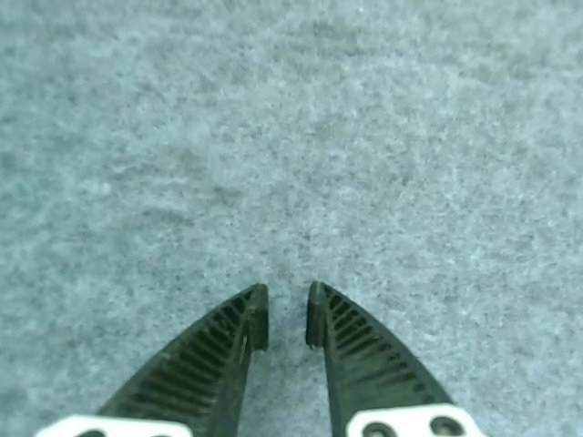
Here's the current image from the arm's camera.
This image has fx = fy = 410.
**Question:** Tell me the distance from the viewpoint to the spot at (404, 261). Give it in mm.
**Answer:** 164

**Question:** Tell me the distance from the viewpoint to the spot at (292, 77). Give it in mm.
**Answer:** 170

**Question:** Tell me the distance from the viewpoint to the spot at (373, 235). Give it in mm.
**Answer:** 164

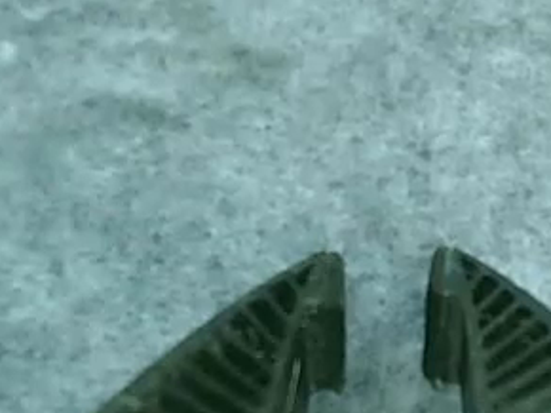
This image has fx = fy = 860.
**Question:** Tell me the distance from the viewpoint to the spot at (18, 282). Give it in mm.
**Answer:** 161

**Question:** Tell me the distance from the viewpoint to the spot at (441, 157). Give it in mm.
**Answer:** 163

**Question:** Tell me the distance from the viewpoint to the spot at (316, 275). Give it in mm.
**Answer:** 127

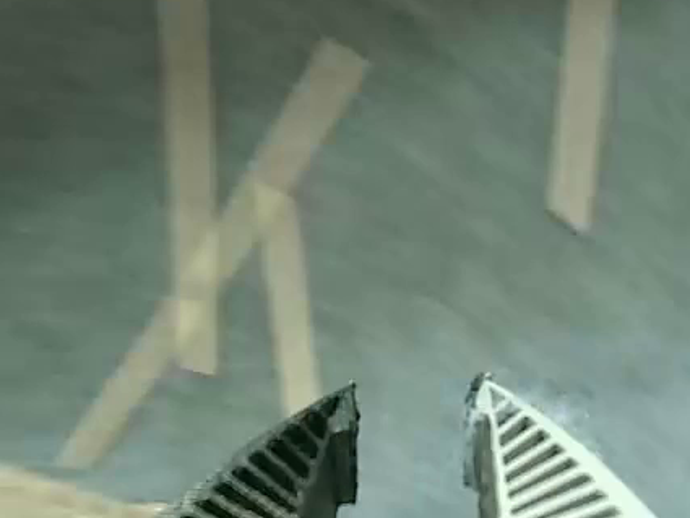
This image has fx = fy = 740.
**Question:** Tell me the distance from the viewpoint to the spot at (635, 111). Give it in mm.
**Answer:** 267

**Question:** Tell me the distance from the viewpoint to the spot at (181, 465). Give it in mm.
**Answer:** 249

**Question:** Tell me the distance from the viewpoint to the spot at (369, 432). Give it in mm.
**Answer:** 238

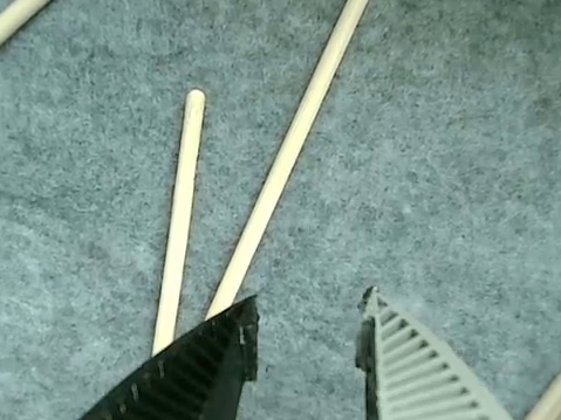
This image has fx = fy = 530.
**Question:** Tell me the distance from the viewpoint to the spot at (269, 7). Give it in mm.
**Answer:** 157

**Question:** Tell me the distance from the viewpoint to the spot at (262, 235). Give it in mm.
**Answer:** 155

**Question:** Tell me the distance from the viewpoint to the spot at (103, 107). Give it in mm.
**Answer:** 154

